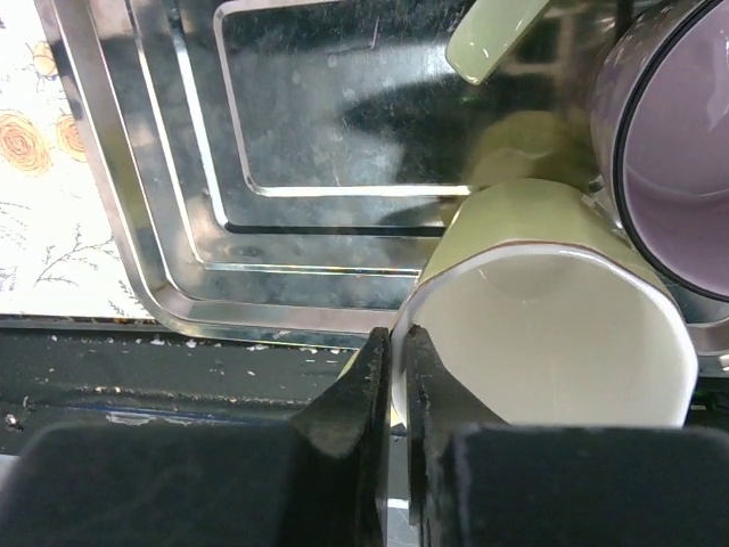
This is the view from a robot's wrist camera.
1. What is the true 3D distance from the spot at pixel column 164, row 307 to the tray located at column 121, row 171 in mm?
82
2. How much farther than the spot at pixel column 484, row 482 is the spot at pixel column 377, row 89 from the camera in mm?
192
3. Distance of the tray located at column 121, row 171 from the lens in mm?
279
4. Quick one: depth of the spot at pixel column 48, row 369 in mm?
381
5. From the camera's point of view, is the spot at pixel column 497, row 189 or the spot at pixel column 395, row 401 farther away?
spot at pixel column 497, row 189
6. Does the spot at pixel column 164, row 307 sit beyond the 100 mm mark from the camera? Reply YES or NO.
YES
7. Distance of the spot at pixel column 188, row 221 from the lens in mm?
284
